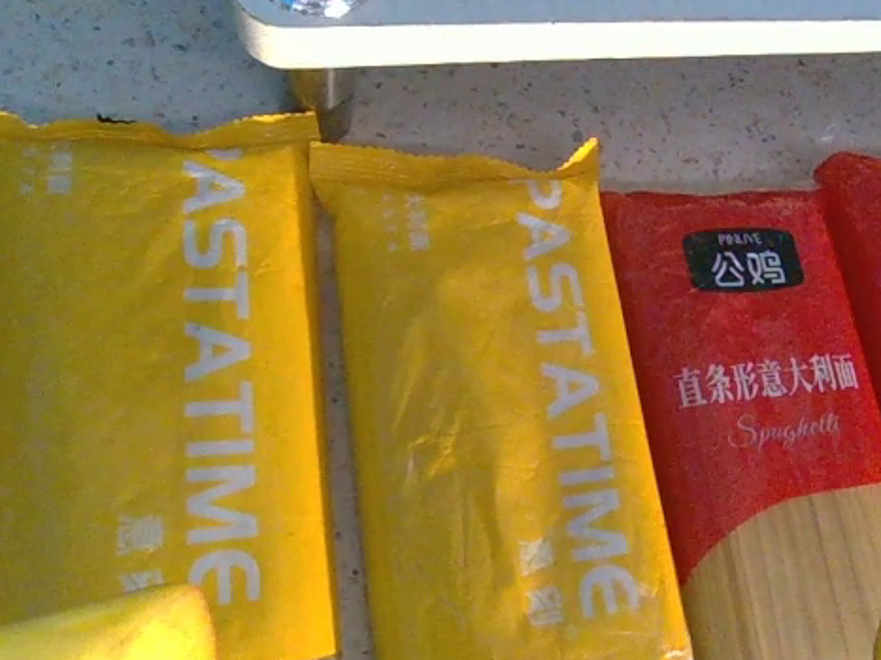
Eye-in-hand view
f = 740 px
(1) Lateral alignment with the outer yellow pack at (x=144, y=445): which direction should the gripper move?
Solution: Left.
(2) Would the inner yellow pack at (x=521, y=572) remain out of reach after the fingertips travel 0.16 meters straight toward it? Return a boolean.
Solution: False
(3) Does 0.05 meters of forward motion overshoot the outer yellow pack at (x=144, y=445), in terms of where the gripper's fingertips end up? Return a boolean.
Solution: False
